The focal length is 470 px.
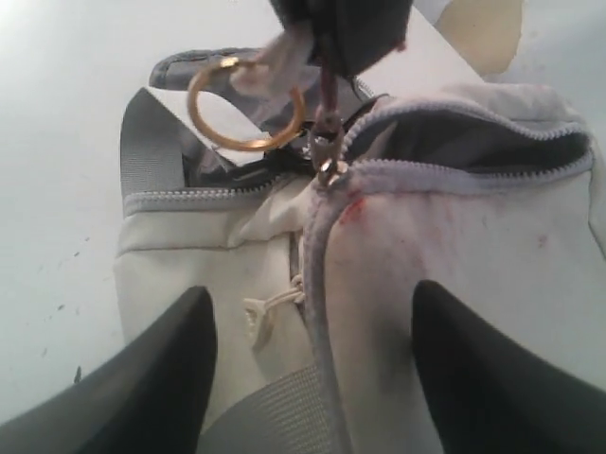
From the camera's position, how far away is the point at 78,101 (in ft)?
1.11

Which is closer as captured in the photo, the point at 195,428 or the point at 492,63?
the point at 195,428

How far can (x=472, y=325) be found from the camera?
92 millimetres

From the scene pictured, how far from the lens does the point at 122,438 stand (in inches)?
2.58

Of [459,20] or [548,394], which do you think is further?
[459,20]

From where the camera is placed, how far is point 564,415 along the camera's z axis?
6.2cm

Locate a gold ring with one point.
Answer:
[245, 103]

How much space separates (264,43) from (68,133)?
0.21 m

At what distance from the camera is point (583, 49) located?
0.50m

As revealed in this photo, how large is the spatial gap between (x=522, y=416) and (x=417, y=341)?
0.05m

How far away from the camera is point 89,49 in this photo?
371 millimetres

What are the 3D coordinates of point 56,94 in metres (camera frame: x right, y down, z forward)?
(-0.174, -0.080, 0.334)

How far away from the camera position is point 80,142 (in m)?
0.32

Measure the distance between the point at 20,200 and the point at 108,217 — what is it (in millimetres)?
49

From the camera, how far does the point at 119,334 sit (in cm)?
25.7

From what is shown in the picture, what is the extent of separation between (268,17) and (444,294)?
44.0 centimetres

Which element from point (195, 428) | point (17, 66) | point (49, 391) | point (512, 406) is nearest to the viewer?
point (512, 406)

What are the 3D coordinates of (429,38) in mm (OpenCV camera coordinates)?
(156, -206, 575)
